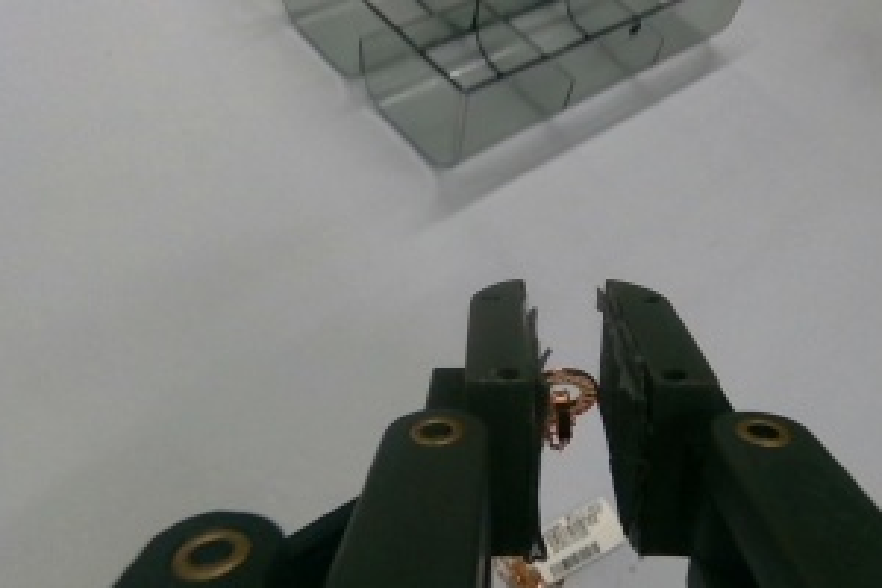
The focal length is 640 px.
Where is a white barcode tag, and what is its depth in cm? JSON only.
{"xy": [586, 536], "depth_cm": 19.4}
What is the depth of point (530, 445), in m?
0.085
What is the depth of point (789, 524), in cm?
6.1
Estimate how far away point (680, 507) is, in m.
0.087
